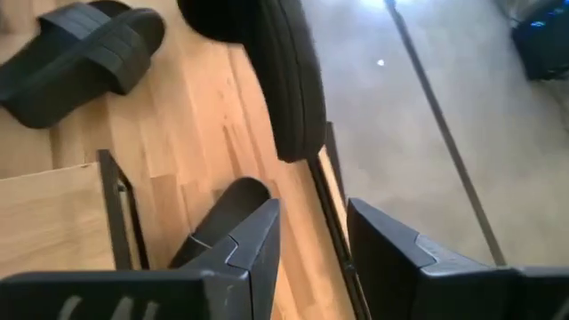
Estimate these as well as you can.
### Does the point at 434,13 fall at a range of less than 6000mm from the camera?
yes

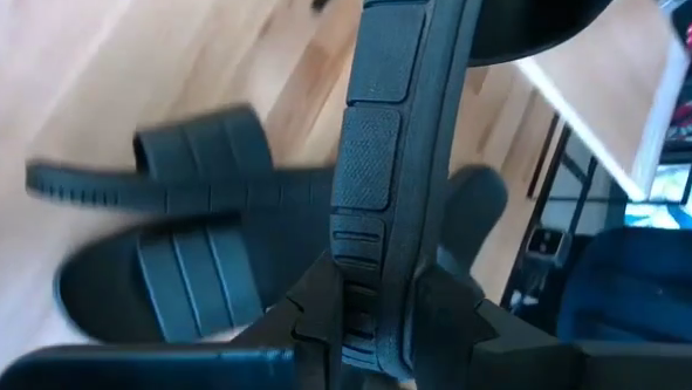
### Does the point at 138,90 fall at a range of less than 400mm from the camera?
yes

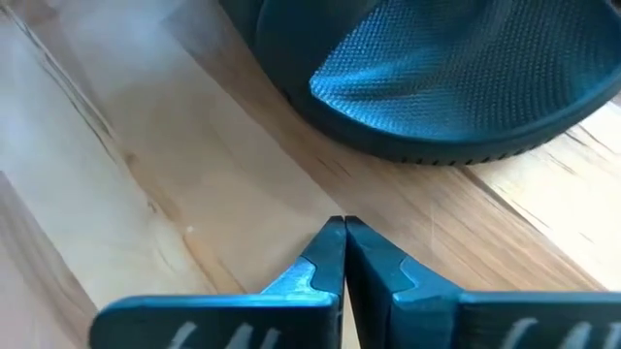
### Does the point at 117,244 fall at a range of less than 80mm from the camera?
no

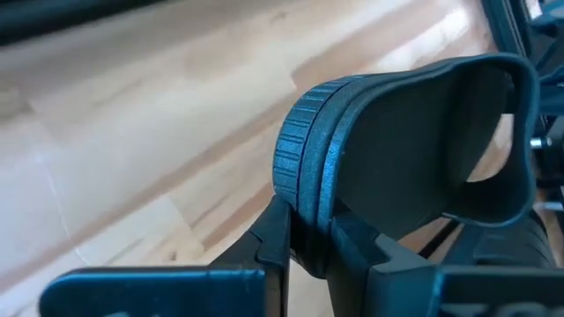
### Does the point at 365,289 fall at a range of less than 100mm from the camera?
yes

